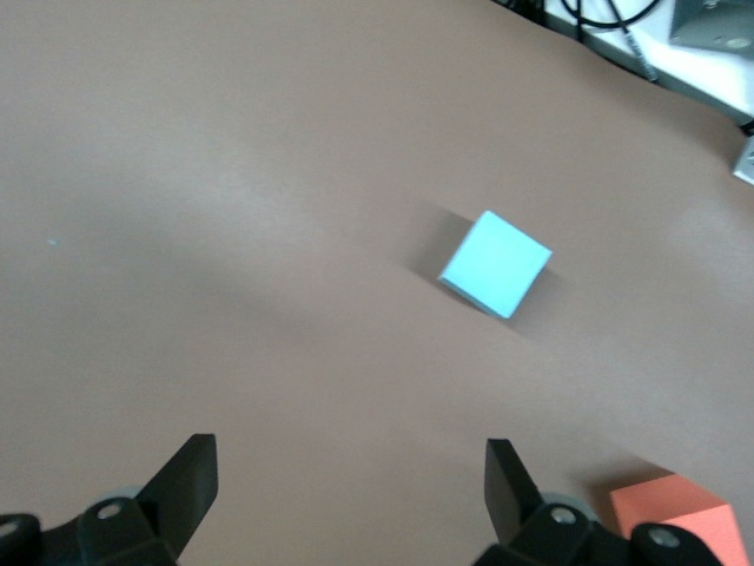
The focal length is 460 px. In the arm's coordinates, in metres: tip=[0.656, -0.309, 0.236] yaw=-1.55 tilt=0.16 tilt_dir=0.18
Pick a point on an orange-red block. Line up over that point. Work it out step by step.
Orange-red block: pixel (672, 500)
Spot straight below the gripper: (377, 377)
Offset right in the picture ~ 0.230 m
Offset up in the picture ~ -0.096 m
Picture right, in the arm's axes = (cos(yaw), sin(yaw)) = (cos(-1.55), sin(-1.55)) = (0.021, -1.000)
Picture up, in the arm's axes = (-sin(yaw), cos(yaw)) = (1.000, 0.021)
Move = offset right * picture right + offset up * picture up = 0.230 * (0.021, -1.000) + (-0.096) * (1.000, 0.021) = (-0.091, -0.232) m
Target = tip + move = (0.656, -0.309) + (-0.091, -0.232) = (0.565, -0.541) m
Distance to move = sqrt((-0.091)**2 + (-0.232)**2) = 0.249 m
Already lined up (within 0.02 m)? 0.249 >= 0.02, so no
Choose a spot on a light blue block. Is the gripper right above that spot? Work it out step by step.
Light blue block: pixel (496, 264)
Spot straight below the gripper: (377, 377)
Offset right in the picture ~ 0.095 m
Offset up in the picture ~ 0.090 m
Picture right, in the arm's axes = (cos(yaw), sin(yaw)) = (cos(-1.55), sin(-1.55)) = (0.021, -1.000)
Picture up, in the arm's axes = (-sin(yaw), cos(yaw)) = (1.000, 0.021)
Move = offset right * picture right + offset up * picture up = 0.095 * (0.021, -1.000) + 0.090 * (1.000, 0.021) = (0.092, -0.093) m
Target = tip + move = (0.656, -0.309) + (0.092, -0.093) = (0.748, -0.402) m
Distance to move = sqrt(0.092**2 + (-0.093)**2) = 0.131 m
Lined up (within 0.02 m)? 0.131 >= 0.02, so no
